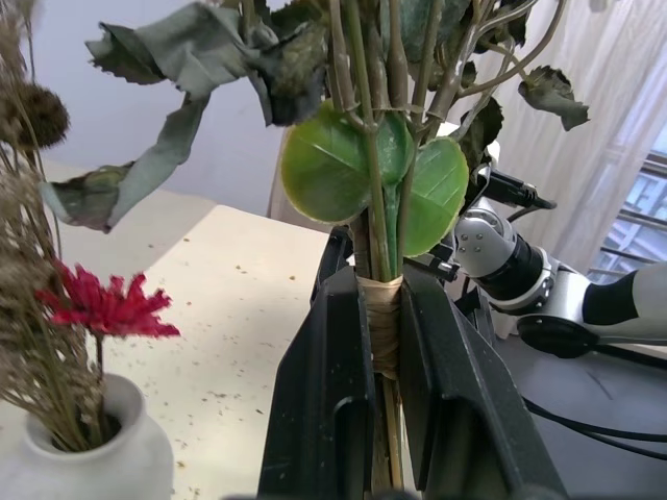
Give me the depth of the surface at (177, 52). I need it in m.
0.074 m
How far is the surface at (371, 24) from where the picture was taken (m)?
0.072 m
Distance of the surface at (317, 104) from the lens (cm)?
7.6 cm
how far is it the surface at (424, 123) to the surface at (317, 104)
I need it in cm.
2.2 cm
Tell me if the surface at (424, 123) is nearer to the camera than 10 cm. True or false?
True
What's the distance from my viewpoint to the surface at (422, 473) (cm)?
6.9 cm
